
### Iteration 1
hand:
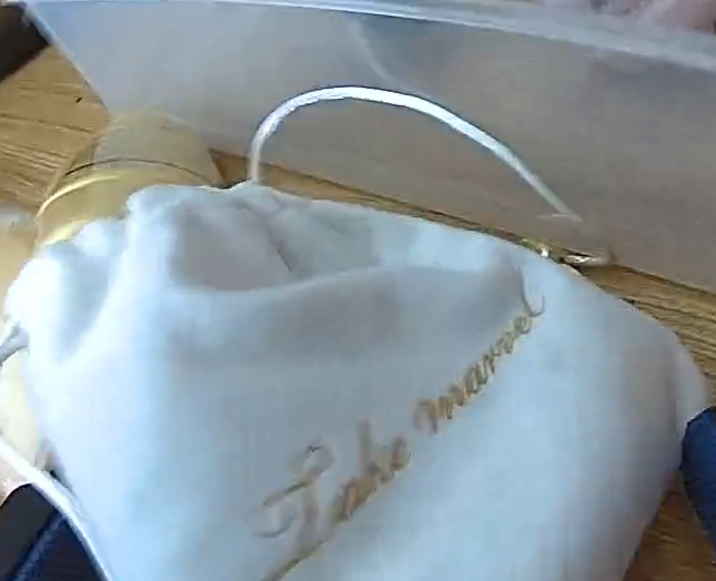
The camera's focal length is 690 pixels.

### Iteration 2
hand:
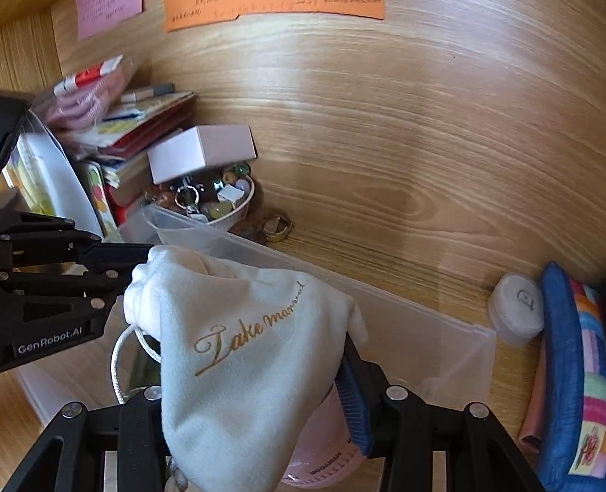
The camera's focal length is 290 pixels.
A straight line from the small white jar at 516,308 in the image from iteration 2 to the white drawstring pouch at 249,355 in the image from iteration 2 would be 233 mm long.
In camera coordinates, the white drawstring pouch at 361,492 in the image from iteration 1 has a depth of 87 mm.
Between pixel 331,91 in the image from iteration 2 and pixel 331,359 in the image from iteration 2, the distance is 200 mm.
